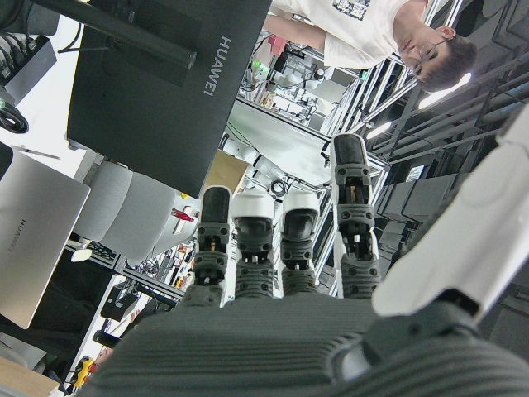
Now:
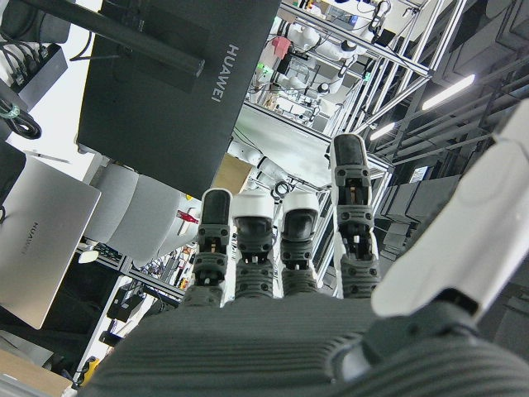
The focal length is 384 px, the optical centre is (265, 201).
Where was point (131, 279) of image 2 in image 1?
[125, 278]
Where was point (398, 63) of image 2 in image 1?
[395, 61]
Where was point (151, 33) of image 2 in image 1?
[142, 24]
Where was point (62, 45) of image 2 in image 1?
[50, 38]
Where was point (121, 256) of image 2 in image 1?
[115, 255]
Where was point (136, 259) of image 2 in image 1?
[130, 257]
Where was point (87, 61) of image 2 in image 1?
[76, 53]
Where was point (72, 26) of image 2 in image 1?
[61, 16]
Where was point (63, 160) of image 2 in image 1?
[53, 156]
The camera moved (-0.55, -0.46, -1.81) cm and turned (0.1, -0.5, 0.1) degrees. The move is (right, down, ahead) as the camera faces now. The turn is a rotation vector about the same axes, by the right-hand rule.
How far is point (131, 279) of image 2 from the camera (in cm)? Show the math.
In image 1: (125, 278)
Lens distortion: small
With the camera's turn undone = (125, 278) rotated by (-0.1, 0.5, -0.1) degrees = (129, 279)
Parallax in x = 129 - 131 = -2 px, too small to triangulate
Depth: about 222.2 cm
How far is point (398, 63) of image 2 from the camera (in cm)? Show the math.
In image 1: (395, 61)
Lens distortion: small
With the camera's turn undone = (395, 61) rotated by (-0.1, 0.5, -0.1) degrees = (398, 61)
Parallax in y = 61 - 63 = -2 px, too small to triangulate
Depth: about 227.8 cm
